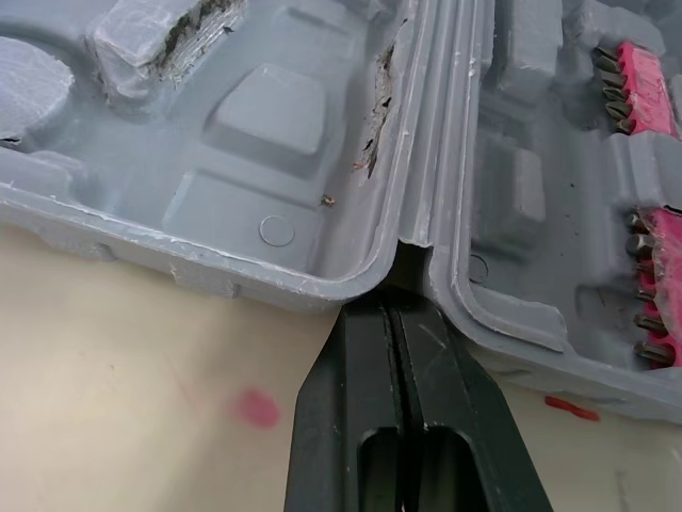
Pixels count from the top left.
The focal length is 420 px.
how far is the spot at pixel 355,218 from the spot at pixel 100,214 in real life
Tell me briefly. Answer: ~5.0 cm
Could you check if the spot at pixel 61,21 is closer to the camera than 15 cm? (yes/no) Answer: Yes.
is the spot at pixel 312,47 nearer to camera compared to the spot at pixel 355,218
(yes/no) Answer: No.
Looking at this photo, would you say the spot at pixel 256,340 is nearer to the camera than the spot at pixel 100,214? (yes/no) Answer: No.
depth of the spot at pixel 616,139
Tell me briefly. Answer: The camera is 13.3 cm from the spot at pixel 616,139.
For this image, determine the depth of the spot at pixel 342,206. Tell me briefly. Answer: Around 10.3 cm.
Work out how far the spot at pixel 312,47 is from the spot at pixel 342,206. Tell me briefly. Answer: I'd say 5.5 cm.
